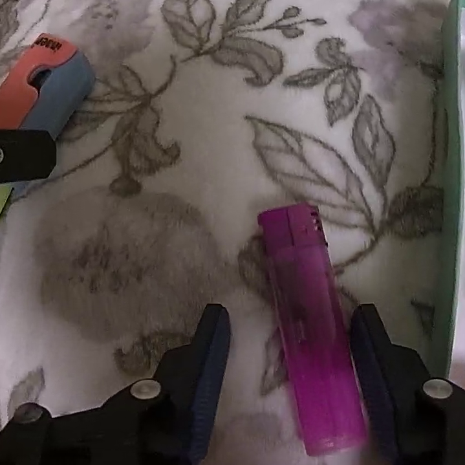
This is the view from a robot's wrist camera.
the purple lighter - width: 0.020 metres
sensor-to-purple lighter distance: 0.115 metres
